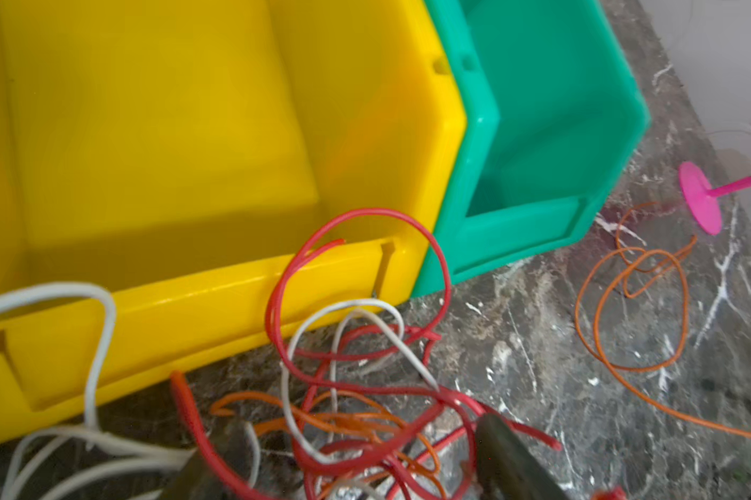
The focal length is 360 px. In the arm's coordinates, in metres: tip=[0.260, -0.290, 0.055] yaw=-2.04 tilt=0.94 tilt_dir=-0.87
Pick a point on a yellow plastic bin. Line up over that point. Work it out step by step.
Yellow plastic bin: at (137, 92)
Going straight down, the gripper lands at: (305, 421)
Offset right in the picture ≈ -0.072 m
Offset up in the picture ≈ 0.107 m
Picture right, in the arm's axes = (cos(yaw), sin(yaw)) = (cos(-2.04), sin(-2.04)) = (-0.452, -0.892)
Picture up, in the arm's axes = (-sin(yaw), cos(yaw)) = (0.892, -0.452)
Move = offset right × picture right + offset up × picture up = -0.072 × (-0.452, -0.892) + 0.107 × (0.892, -0.452) = (0.128, 0.016) m
Target = tip + move = (0.260, -0.290) + (0.128, 0.016) = (0.388, -0.274) m
Distance to move = √(0.128² + 0.016²) = 0.129 m
Lined up already (within 0.02 m)? 0.129 ≥ 0.02, so no
